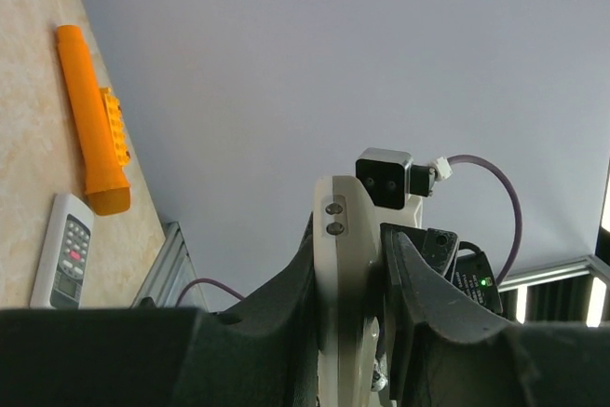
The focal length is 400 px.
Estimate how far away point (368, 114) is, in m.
0.760
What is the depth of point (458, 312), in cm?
8.3
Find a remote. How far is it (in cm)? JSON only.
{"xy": [66, 244], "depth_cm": 41.4}
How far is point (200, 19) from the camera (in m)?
0.649
